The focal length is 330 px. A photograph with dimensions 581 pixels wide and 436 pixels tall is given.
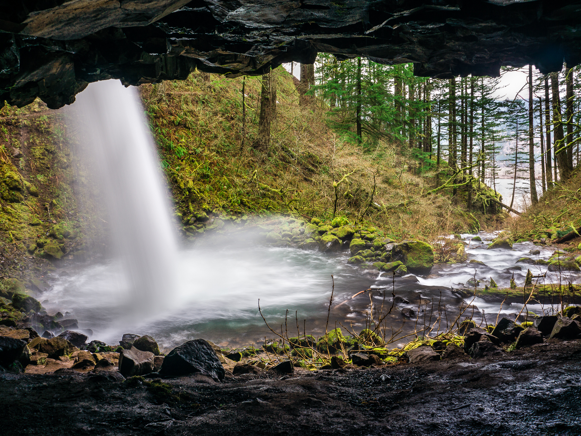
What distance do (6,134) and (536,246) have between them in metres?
19.0

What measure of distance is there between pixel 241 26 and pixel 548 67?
3289 millimetres

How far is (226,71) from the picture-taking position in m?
3.93

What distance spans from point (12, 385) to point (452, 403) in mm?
3544

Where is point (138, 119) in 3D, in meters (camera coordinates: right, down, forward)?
(-6.29, -4.05, 13.47)

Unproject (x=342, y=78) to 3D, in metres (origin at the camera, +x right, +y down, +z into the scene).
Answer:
(2.70, -7.36, 17.73)

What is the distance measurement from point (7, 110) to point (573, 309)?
15413 mm

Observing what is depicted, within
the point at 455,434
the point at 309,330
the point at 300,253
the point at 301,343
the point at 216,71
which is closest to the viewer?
the point at 455,434

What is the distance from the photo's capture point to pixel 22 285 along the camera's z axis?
6.80 metres

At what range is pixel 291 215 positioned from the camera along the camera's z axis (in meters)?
14.7

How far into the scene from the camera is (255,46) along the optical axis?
11.5 feet

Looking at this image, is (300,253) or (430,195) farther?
(430,195)

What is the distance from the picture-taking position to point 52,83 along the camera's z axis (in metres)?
3.32

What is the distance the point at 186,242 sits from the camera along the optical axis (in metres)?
12.5

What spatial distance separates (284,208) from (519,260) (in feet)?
28.8

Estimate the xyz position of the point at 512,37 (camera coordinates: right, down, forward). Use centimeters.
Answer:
(217, -176, 336)

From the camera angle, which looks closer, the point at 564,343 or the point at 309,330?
the point at 564,343

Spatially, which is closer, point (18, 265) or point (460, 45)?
point (460, 45)

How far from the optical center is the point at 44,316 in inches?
228

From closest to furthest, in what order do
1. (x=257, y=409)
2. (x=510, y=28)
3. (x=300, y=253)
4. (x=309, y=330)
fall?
1. (x=257, y=409)
2. (x=510, y=28)
3. (x=309, y=330)
4. (x=300, y=253)

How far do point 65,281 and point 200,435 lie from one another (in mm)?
8307

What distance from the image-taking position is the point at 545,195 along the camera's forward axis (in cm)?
1816

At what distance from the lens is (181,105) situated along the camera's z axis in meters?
16.0
